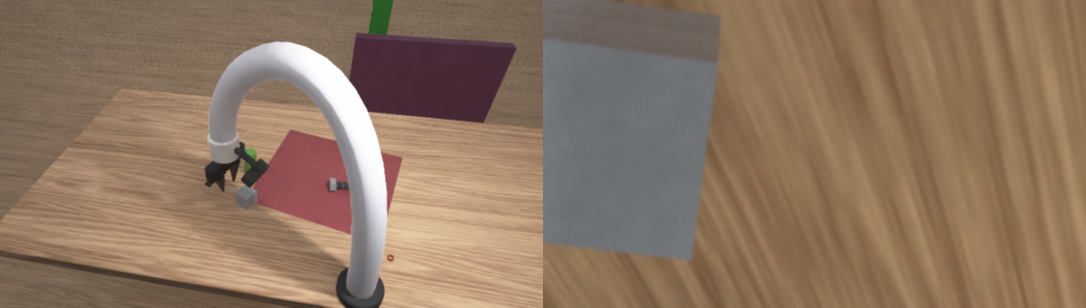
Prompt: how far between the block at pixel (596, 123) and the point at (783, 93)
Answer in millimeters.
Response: 50

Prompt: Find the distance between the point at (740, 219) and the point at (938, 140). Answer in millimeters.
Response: 50

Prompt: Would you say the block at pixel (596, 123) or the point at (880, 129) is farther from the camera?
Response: point at (880, 129)

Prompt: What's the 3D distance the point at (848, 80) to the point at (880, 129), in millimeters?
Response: 14

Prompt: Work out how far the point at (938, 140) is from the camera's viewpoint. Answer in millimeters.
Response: 143

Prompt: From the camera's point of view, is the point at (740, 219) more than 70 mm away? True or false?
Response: True

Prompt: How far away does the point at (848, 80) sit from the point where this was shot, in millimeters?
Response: 135

